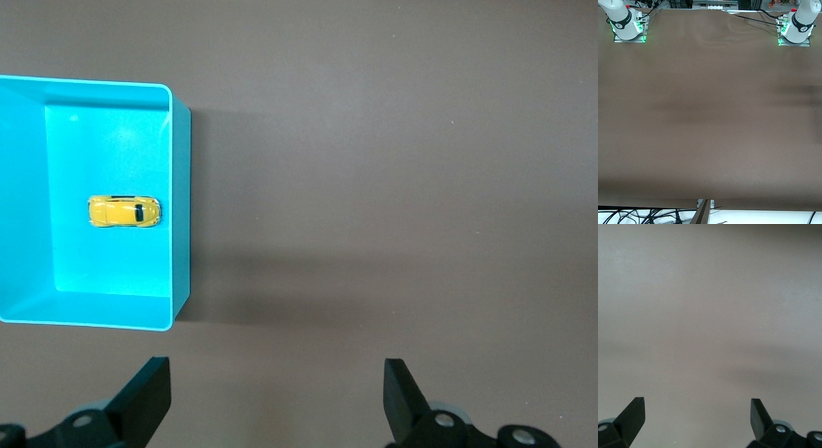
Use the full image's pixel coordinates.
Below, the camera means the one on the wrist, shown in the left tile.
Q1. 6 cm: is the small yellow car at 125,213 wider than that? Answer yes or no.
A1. no

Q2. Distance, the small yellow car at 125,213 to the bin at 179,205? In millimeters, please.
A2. about 96 mm

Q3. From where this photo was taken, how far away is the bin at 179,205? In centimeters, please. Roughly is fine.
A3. about 50 cm

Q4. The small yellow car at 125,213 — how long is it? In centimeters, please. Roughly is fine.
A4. about 10 cm

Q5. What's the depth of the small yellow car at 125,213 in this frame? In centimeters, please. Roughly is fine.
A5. about 53 cm

